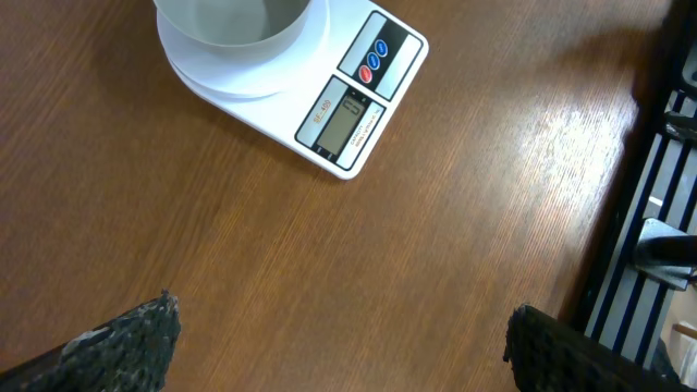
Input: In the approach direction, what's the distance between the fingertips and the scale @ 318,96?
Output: 9.4 in or so.
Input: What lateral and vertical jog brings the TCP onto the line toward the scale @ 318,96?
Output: Slide 1.0 in to the left and 0.6 in up.
